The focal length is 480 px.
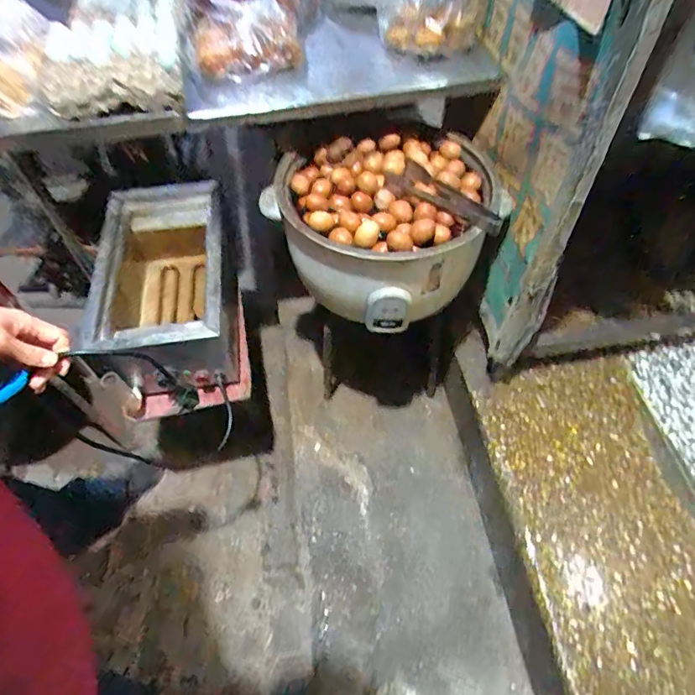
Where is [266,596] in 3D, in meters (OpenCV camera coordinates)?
(-0.205, 0.630, 1.223)

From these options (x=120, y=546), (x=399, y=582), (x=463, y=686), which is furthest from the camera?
(x=120, y=546)

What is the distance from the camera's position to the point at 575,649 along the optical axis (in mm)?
825

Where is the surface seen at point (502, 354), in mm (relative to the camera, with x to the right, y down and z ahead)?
(338, 16, 1054)

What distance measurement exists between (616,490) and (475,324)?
0.45 meters

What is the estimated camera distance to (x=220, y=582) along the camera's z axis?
1.24 metres

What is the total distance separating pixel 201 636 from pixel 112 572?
11.05 inches

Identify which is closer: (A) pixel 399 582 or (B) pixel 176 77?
(B) pixel 176 77

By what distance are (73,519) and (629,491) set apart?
1.33m

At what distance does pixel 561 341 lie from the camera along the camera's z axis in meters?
1.13

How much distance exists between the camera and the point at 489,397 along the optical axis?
3.689ft

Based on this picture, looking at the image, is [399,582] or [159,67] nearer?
[159,67]

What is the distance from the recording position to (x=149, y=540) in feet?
4.19

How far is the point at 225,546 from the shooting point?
1288 mm

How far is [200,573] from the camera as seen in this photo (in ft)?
4.11

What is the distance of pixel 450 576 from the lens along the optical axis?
3.500 feet

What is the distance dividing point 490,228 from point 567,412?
0.50m

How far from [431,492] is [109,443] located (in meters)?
0.90

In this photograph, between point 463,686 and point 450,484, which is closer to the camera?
point 463,686

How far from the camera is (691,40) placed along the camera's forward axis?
31.02 inches

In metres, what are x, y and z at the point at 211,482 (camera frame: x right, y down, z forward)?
(-0.383, 0.381, 1.364)

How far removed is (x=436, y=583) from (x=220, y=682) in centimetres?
55.1

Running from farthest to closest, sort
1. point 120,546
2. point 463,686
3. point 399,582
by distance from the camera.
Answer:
point 120,546 → point 399,582 → point 463,686
